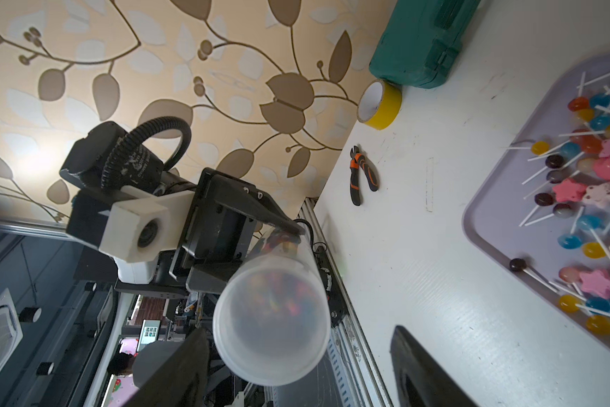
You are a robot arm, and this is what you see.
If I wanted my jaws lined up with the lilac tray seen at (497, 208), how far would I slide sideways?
right 25.2 centimeters
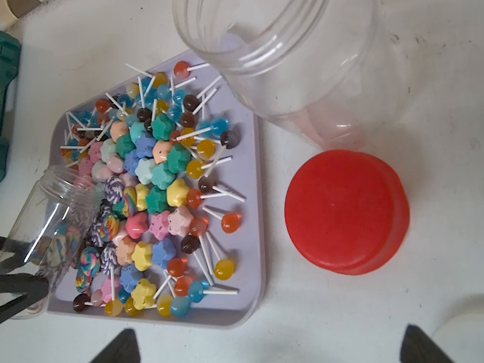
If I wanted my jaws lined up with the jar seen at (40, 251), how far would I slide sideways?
left 21.0 centimeters
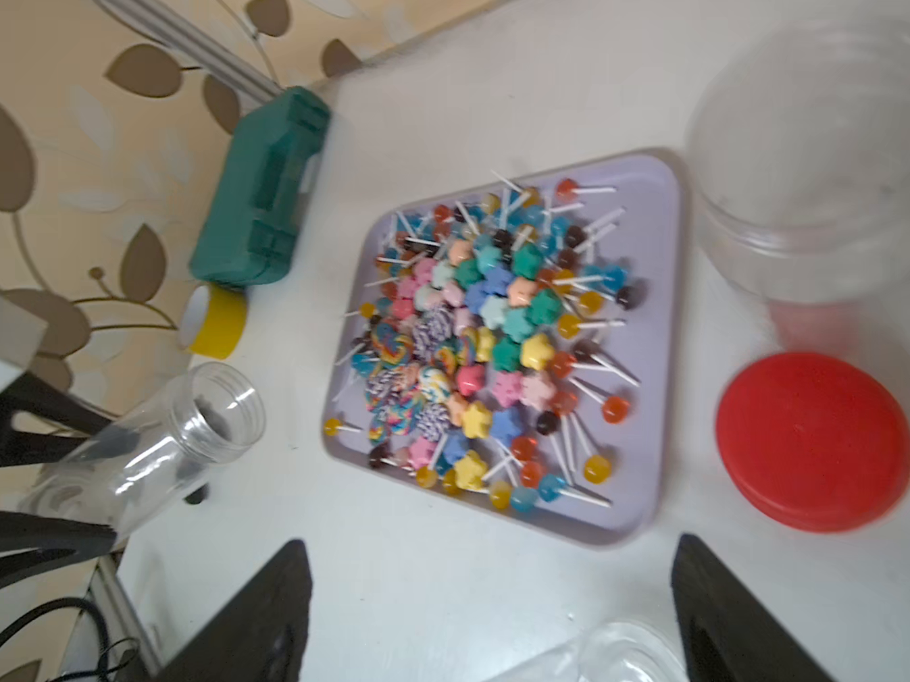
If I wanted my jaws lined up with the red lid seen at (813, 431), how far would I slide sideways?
right 12.7 centimeters
